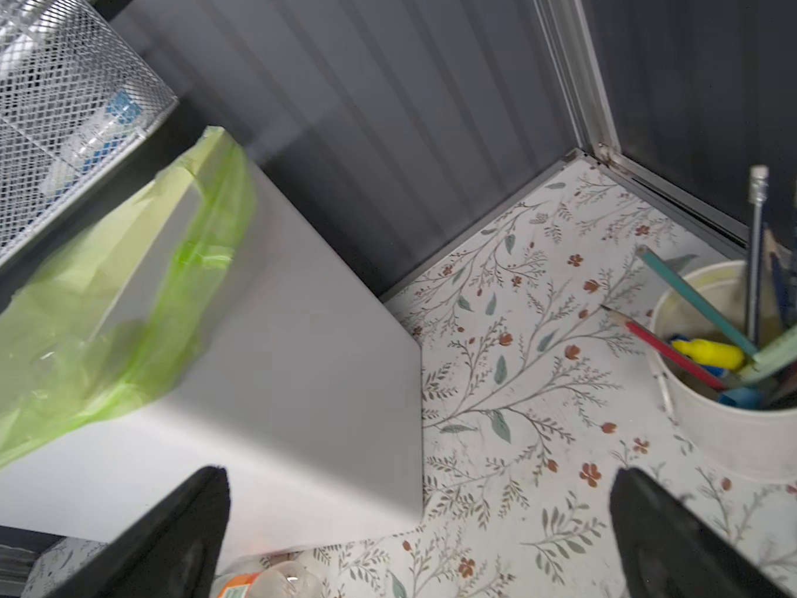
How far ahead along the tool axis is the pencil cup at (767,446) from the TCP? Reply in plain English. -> 0.093 meters from the fingertips.
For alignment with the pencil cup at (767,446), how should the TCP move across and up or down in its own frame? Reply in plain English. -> You'd move 0.200 meters to the right and 0.101 meters down.
